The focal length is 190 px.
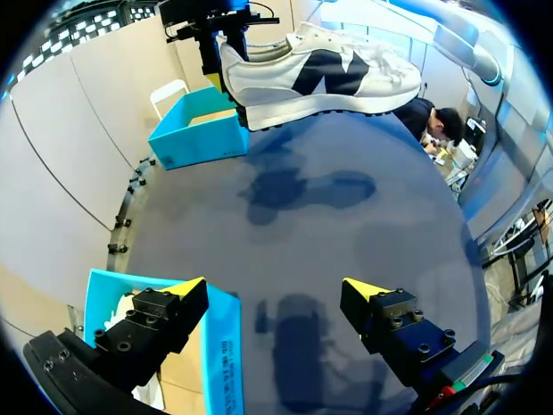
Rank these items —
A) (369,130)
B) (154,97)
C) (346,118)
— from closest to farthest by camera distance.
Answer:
(369,130) → (346,118) → (154,97)

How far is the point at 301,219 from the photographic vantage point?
1.357 ft

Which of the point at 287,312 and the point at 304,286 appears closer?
the point at 287,312

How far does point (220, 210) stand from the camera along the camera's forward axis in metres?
0.451

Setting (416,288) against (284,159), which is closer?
(416,288)

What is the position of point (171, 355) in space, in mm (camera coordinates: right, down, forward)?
(-213, 301, 249)

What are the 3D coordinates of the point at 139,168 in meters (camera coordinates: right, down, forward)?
(-1.694, -0.493, 1.855)

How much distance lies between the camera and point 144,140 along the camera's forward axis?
191.9 centimetres

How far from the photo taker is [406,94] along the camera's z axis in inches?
6.85

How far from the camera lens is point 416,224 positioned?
1.211 ft

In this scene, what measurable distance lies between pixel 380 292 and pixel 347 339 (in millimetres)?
273

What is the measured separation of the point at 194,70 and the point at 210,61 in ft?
8.974

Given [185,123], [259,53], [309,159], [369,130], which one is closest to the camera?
[259,53]

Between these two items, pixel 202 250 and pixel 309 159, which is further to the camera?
pixel 309 159

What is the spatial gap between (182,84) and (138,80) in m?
0.688

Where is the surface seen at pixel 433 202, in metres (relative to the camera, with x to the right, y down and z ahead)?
(0.445, -0.017, 0.396)

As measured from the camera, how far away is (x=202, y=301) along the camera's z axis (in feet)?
0.330

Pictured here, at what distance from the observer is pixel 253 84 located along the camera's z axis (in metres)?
0.181

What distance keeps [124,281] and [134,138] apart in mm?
2305

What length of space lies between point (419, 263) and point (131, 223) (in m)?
2.090

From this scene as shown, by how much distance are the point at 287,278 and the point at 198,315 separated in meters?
0.271

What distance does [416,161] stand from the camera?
0.486 meters

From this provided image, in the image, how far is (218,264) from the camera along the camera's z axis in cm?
37.1
